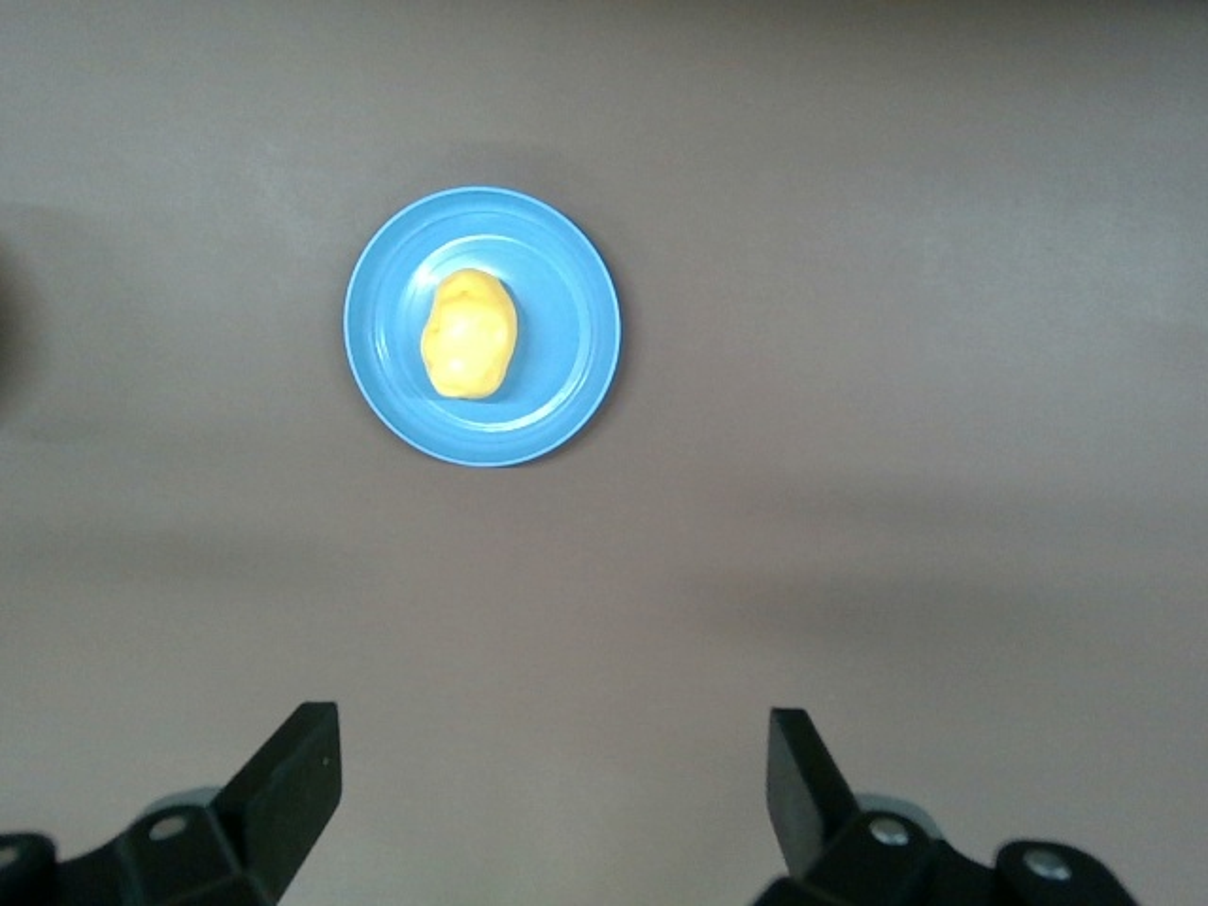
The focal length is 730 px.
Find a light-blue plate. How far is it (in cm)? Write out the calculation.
Pixel: (504, 234)
Edges: (482, 187), (482, 465)
Size in the image = 465 - 187 = 278 px
True size ≈ 20.0 cm
Depth = focal length · true size / size in the image = 730 · 20.0 / 278 = 52.5 cm
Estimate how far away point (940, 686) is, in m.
0.589
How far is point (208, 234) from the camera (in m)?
0.537
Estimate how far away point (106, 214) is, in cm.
53.5
